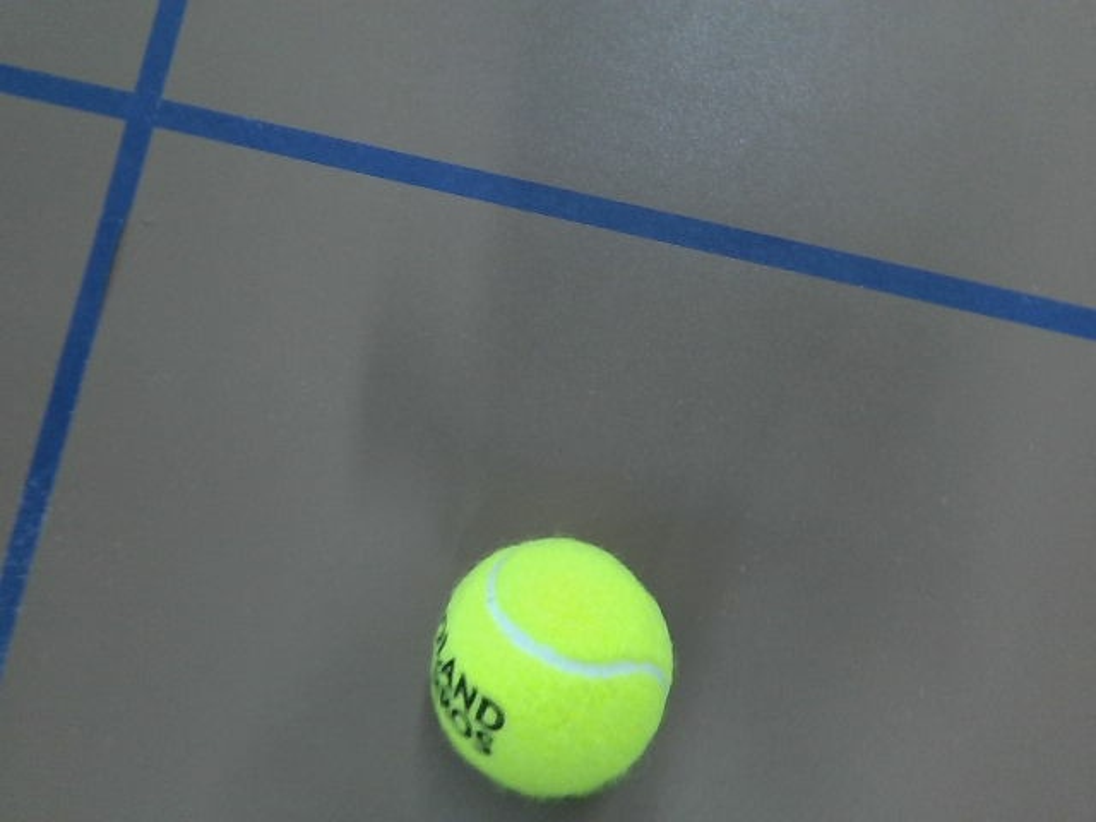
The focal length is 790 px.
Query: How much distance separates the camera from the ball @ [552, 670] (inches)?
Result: Around 8 inches
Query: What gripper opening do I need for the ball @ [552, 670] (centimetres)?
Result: Around 7 centimetres
